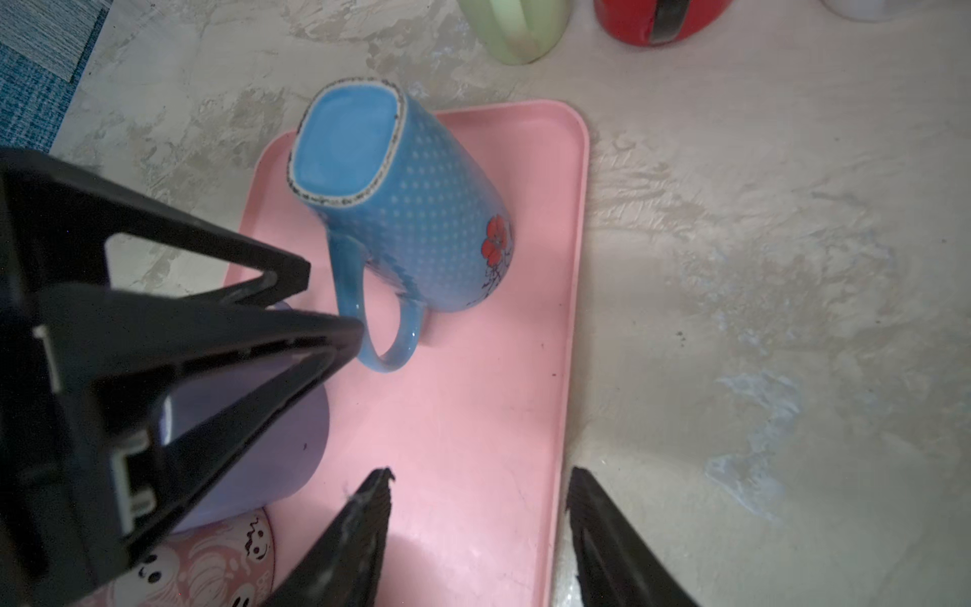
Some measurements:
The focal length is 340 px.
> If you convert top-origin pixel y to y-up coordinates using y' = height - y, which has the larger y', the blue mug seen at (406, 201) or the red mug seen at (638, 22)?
The red mug.
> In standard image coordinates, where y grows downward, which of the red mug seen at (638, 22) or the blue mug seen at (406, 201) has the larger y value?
The blue mug.
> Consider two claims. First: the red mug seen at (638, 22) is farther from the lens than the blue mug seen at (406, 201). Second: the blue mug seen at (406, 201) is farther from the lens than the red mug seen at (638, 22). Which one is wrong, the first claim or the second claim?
The second claim.
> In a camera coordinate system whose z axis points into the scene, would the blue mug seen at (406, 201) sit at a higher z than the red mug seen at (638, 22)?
No.
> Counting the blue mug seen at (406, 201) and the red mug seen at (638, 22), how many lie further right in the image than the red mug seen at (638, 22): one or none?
None.
